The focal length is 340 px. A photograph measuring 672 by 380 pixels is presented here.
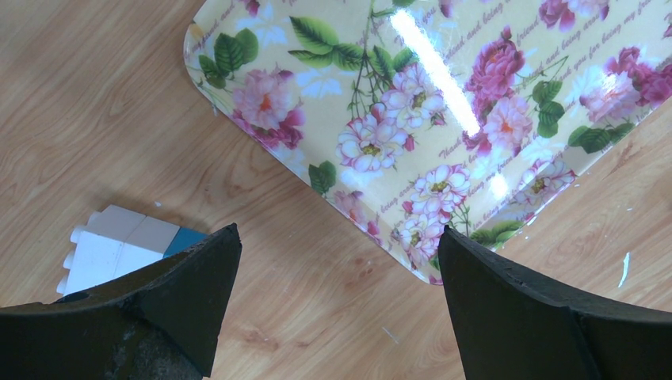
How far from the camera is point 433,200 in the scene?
0.218 meters

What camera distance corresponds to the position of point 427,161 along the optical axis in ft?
0.677

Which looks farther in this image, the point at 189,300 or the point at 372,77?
the point at 372,77

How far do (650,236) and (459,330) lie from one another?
0.800 feet

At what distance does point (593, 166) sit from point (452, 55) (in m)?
0.133

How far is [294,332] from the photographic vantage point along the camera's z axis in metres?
0.243

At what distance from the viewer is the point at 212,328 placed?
0.117 m

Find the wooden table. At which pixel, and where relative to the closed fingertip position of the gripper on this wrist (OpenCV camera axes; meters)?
[300,324], offset (-0.028, 0.076, 0.092)

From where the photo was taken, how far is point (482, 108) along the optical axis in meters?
0.199

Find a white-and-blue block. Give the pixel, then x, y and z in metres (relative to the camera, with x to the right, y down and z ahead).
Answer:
[119,245], at (-0.110, 0.026, 0.167)

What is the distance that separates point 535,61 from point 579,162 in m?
0.071

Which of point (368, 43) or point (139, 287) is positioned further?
point (368, 43)

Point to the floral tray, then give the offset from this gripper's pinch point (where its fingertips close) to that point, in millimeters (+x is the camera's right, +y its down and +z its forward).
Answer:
(412,119), offset (41, -60, 45)

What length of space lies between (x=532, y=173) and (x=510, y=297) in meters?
0.164

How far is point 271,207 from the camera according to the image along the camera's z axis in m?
0.206

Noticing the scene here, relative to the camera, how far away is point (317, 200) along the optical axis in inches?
8.22

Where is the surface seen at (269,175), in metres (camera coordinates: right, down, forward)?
(-0.042, -0.010, 0.198)

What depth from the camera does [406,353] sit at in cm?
26.8

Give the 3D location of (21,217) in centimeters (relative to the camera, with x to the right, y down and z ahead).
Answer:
(-17.5, 1.3, 18.5)

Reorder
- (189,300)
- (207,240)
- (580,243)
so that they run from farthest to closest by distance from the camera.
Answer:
1. (580,243)
2. (207,240)
3. (189,300)
